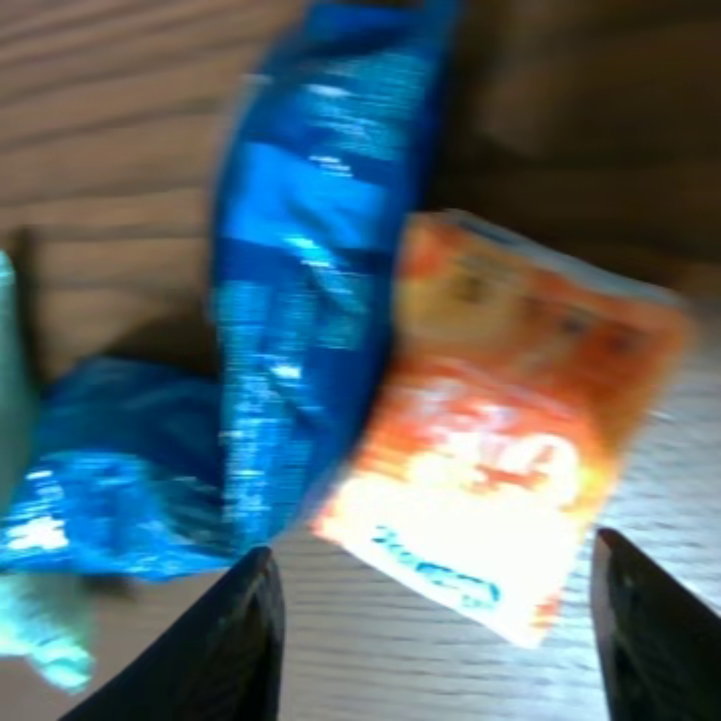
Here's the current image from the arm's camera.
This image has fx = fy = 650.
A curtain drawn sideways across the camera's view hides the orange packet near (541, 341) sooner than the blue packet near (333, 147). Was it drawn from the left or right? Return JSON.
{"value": "right"}
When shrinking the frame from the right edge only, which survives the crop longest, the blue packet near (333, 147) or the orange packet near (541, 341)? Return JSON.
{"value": "the blue packet"}
